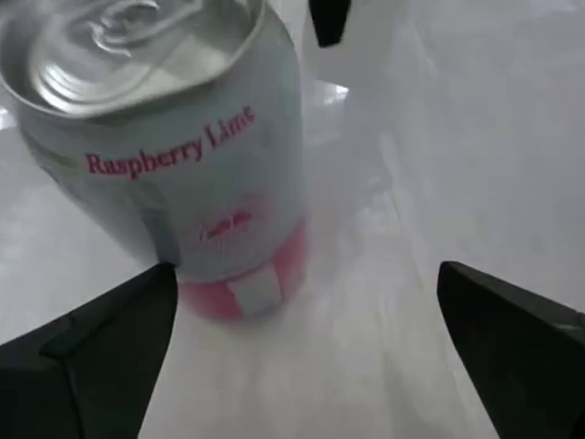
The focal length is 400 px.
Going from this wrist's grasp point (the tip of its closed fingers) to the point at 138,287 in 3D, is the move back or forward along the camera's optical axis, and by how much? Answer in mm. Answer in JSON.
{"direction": "back", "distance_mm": 23}

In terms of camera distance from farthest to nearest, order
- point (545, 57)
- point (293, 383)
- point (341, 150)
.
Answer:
point (545, 57)
point (341, 150)
point (293, 383)

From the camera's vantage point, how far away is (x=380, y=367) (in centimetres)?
16.2

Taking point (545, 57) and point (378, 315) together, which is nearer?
point (378, 315)

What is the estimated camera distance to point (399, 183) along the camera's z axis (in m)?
0.204

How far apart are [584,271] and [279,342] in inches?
5.27

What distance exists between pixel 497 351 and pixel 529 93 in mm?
191

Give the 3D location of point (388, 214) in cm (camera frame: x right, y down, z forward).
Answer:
(4.6, -0.3, 19.6)

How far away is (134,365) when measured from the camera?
80mm

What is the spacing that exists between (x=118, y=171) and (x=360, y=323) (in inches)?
4.93

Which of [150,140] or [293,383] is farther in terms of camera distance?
[293,383]

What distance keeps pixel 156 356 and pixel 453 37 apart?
0.837 ft

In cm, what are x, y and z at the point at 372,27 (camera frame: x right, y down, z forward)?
(5.2, -12.7, 26.4)

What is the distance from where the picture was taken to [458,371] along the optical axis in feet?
0.523

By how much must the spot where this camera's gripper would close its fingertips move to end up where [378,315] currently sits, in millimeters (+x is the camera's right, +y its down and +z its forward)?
(32, 22, 63)

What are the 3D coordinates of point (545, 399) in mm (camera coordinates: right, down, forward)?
(46, 33, 74)

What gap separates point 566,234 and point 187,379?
179mm

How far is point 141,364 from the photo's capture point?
8.3 centimetres

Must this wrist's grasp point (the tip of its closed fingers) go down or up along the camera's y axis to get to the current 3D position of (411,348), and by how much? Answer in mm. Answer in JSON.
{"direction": "down", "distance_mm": 34}

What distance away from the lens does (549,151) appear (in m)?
0.206

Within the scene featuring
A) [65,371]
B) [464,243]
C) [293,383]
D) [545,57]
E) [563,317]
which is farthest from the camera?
[545,57]

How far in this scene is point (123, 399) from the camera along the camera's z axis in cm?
7.5

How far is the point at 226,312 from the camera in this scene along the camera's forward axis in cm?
16.1

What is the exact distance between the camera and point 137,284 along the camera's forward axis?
0.288 ft

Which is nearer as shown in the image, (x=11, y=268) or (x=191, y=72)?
(x=191, y=72)

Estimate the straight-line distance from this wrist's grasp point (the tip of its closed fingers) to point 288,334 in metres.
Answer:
0.069

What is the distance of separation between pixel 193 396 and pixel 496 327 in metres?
0.124
